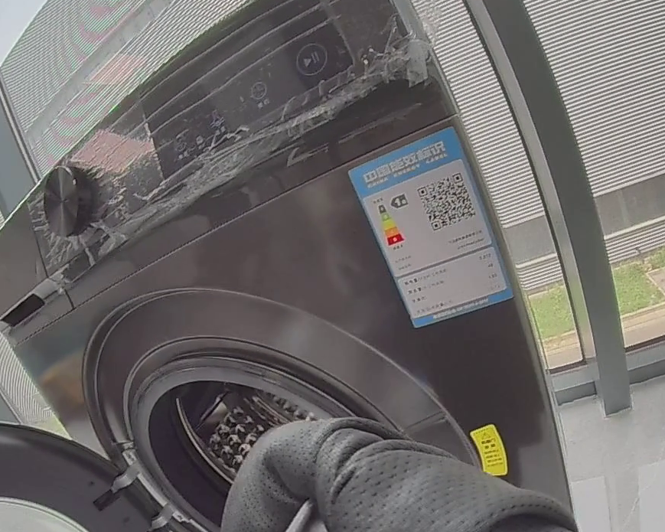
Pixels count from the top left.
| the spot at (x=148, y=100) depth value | 26 centimeters |
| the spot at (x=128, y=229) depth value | 29 centimeters |
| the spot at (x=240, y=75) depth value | 23 centimeters |
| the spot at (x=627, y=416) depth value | 73 centimeters |
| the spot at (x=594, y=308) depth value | 70 centimeters |
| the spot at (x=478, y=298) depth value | 24 centimeters |
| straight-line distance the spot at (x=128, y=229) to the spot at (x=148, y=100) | 10 centimeters |
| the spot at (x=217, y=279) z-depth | 29 centimeters |
